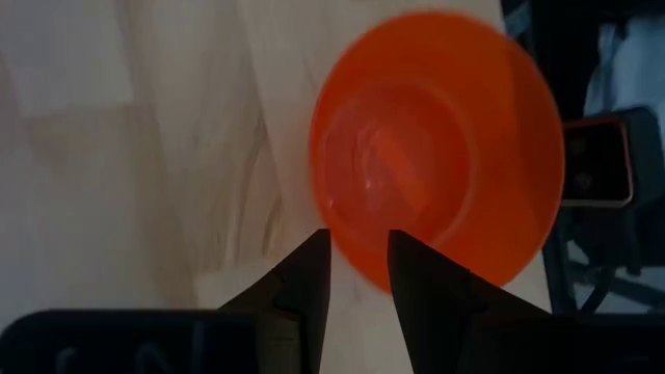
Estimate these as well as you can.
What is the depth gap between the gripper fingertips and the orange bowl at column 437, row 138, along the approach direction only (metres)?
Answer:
0.077 metres or so.
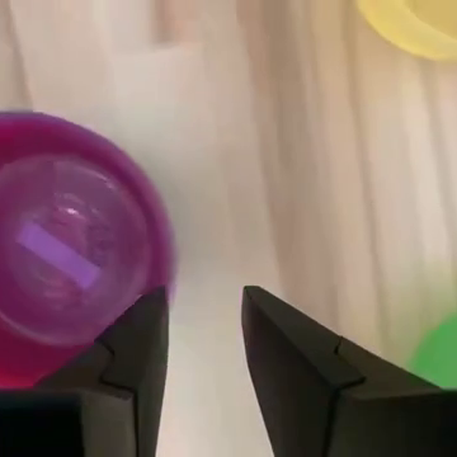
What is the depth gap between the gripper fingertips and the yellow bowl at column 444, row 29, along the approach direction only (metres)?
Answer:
0.128 metres or so.
